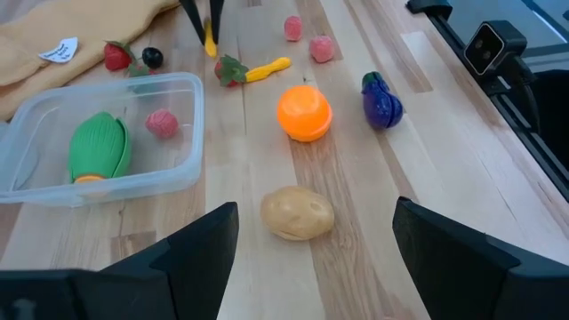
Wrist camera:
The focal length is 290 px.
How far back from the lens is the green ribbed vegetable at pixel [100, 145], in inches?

10 in

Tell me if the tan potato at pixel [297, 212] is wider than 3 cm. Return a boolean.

true

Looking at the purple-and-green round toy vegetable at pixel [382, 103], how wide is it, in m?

0.03 m

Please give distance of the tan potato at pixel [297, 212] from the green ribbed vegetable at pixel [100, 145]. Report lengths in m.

0.19 m

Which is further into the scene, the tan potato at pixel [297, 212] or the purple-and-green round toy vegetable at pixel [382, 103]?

the purple-and-green round toy vegetable

